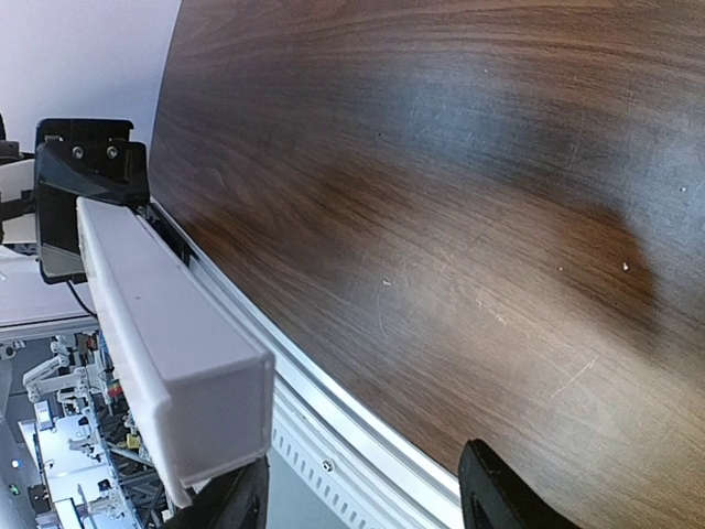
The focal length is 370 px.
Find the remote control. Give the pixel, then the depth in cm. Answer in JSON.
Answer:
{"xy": [165, 342], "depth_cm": 5.9}

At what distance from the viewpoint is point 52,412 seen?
2858 mm

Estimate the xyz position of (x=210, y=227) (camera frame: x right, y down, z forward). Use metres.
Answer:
(-0.161, -0.038, 0.389)

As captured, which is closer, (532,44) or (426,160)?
(532,44)

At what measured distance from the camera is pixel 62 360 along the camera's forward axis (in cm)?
98.6

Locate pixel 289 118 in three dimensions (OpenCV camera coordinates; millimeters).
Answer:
(-54, -113, 277)

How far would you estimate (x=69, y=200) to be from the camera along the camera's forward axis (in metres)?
0.163

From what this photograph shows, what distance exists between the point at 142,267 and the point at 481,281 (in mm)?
153

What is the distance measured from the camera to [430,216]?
7.85 inches

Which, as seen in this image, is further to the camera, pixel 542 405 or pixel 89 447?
pixel 89 447

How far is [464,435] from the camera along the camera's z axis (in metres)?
0.193

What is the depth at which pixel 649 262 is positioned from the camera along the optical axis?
124mm

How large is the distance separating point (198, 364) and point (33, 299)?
76.9cm

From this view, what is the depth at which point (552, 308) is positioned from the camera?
0.157 meters

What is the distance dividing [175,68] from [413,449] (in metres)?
0.573

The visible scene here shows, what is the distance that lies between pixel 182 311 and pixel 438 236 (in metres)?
0.152

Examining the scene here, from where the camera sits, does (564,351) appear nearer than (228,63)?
Yes

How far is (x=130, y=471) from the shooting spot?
275.9cm
